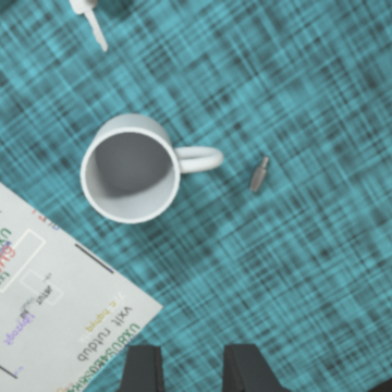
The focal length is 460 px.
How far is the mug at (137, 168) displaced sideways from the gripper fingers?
1.5 cm left

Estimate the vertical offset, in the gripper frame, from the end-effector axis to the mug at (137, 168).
0.2 cm up

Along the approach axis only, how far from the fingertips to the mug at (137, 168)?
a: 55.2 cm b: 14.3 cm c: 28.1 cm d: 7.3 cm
c

